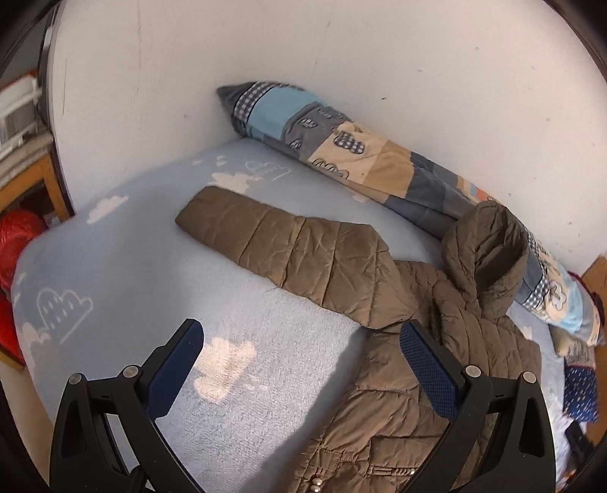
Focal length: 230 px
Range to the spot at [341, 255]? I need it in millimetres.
About 408mm.
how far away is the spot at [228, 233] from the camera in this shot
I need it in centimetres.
That's 40.5cm.
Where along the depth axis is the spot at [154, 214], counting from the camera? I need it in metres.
0.416m.
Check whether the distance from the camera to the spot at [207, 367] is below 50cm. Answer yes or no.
yes
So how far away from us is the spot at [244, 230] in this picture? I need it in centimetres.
Roughly 41.9cm.
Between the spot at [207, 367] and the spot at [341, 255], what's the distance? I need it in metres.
I get 0.280m.
